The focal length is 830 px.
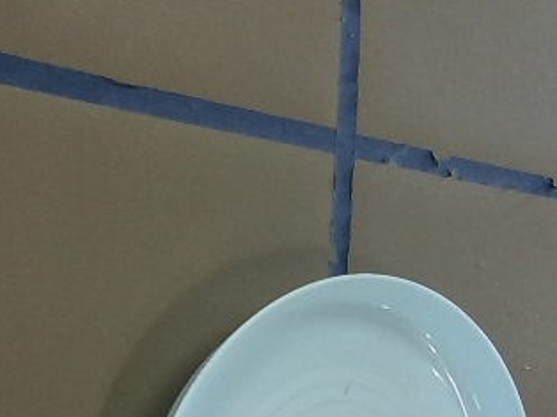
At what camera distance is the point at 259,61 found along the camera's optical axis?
0.31 metres

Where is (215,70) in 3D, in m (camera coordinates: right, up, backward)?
(-0.023, 0.050, -0.298)

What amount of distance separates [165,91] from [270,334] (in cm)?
9.3

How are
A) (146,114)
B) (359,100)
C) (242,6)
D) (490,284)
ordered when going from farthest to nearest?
(490,284) > (359,100) > (242,6) > (146,114)

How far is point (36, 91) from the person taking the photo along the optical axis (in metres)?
0.26

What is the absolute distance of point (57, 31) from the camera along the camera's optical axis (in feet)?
0.87

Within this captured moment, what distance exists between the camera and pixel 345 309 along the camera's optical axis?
31.2 cm

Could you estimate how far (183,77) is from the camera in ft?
0.95

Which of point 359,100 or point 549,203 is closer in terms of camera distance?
point 359,100

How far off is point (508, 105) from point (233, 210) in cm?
16.0

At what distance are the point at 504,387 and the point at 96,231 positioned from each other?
188mm

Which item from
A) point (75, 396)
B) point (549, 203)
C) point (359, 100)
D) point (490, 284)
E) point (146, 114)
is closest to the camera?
point (75, 396)

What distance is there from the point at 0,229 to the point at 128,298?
0.158 feet

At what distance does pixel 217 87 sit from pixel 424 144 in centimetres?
10.4

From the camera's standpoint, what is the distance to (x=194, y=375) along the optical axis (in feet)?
0.88

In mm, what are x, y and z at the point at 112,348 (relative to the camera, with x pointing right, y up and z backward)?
(-54, -46, -266)

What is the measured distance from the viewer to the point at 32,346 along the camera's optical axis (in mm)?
251

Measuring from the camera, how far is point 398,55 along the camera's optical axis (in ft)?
1.15

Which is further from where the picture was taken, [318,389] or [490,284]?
[490,284]

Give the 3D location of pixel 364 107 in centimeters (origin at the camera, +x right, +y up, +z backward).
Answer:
(3.4, 4.1, -33.8)

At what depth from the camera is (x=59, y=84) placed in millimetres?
263

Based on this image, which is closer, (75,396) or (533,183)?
(75,396)

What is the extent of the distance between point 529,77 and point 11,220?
258 mm
